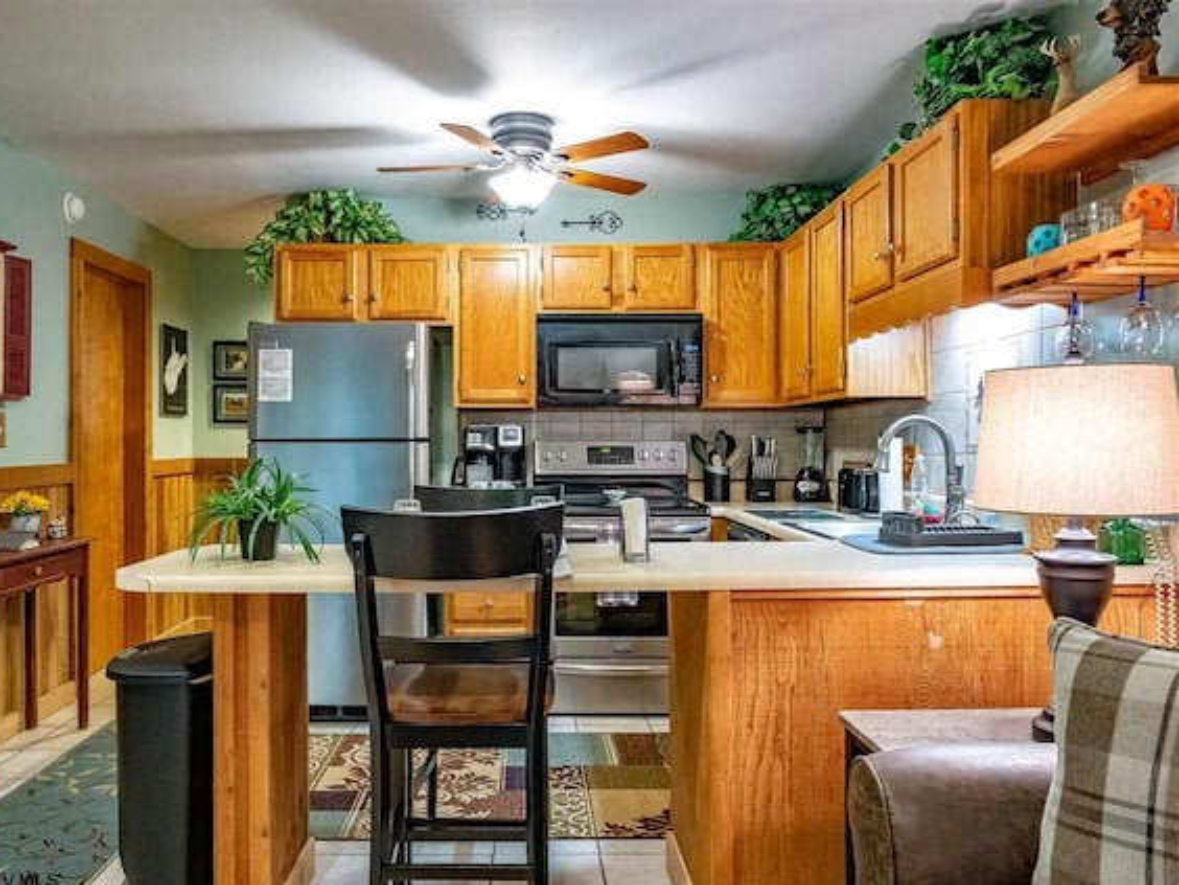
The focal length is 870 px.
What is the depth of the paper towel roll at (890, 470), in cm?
324.2
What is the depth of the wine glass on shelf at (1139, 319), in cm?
202.1
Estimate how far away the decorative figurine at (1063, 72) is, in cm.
217.8
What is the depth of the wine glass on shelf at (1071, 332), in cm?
221.5
